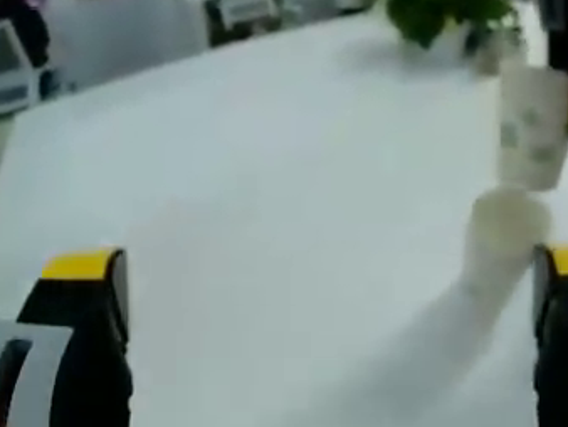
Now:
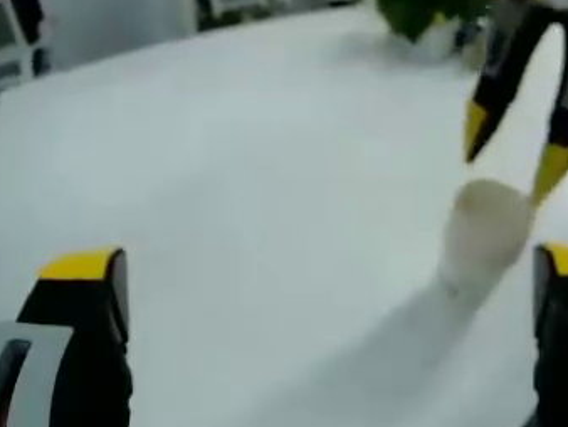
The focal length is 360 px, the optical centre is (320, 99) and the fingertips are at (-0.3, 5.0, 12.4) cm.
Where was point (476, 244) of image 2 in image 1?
[496, 251]
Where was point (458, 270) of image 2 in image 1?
[478, 278]
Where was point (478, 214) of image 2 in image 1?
[496, 221]
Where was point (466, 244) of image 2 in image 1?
[486, 251]
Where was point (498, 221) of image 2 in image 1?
[517, 226]
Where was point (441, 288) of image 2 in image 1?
[462, 296]
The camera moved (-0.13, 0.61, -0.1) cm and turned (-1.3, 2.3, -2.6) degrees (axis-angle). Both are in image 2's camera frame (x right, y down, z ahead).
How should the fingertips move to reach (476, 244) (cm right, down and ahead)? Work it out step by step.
Same point in image 1: (496, 251)
Lens distortion: too large to triangulate
Estimated depth ≈ 23.6 cm
Right of the camera ≈ 11.7 cm
Down from the camera ≈ 10.9 cm
From the fingertips = (right, down, depth) - fingertips = (11.7, 10.9, 23.6) - (-0.3, 5.0, 12.4) = (12.0, 5.9, 11.2) cm
Would closing now pinch that exact spot? no
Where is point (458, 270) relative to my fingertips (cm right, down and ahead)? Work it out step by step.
Same point in image 1: (478, 278)
Lens distortion: too large to triangulate
Estimated depth ≈ 26.2 cm
Right of the camera ≈ 11.6 cm
Down from the camera ≈ 14.4 cm
From the fingertips = (right, down, depth) - fingertips = (11.6, 14.4, 26.2) - (-0.3, 5.0, 12.4) = (11.9, 9.4, 13.8) cm
Would closing now pinch that exact spot? no
